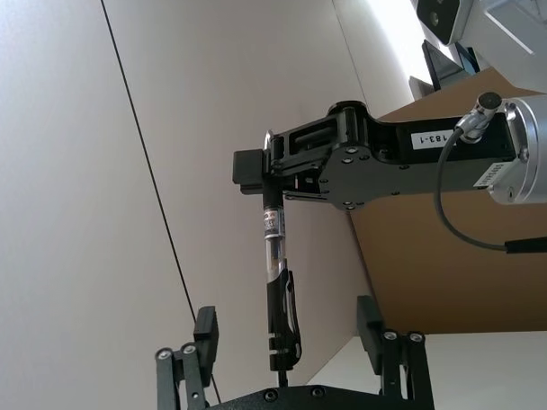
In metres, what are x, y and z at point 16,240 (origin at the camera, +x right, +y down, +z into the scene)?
(-0.314, 0.043, 0.429)

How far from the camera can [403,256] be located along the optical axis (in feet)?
3.034

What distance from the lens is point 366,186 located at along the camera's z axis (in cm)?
20.9

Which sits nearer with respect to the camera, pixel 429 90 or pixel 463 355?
pixel 463 355

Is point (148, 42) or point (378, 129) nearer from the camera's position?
point (378, 129)

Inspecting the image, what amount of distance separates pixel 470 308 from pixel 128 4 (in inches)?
38.43

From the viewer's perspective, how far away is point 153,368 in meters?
0.514

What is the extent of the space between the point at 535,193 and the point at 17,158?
0.540 m

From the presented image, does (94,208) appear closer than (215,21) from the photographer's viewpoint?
Yes

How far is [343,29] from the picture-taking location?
4.384 feet

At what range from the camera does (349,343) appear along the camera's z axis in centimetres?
87.3

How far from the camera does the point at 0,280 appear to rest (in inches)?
16.08

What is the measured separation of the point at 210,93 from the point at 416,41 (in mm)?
1832

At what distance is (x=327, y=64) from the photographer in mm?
1159

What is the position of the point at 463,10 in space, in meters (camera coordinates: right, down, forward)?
(0.125, -0.128, 0.228)

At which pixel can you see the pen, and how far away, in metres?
[279,292], 0.196 metres

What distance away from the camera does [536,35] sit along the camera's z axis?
206mm

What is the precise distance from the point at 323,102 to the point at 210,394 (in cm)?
83.4
